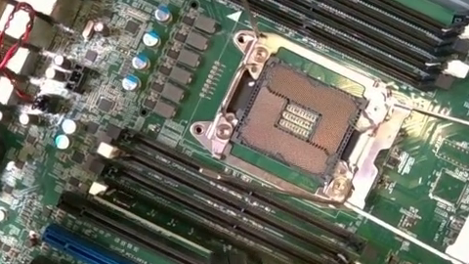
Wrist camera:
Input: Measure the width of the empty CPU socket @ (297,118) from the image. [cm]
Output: 5.8 cm
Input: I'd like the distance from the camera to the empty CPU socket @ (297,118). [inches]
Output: 8.4 in
